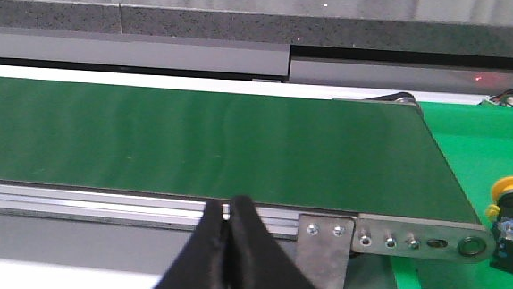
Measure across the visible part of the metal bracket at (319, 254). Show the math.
True size ~ 3.3 cm
Endpoints: (295, 252), (348, 258)
Size in the image = sqrt((348 - 295)**2 + (258 - 252)**2) = 53 px
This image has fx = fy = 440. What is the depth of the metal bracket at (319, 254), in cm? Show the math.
Distance from the camera = focal length * true size / size in the image = 440 * 3.3 / 53 = 27.4 cm
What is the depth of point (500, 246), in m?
0.315
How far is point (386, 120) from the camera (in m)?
0.372
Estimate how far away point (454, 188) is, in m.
0.295
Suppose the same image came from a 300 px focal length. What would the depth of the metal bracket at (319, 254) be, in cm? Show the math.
Distance from the camera = focal length * true size / size in the image = 300 * 3.3 / 53 = 18.7 cm
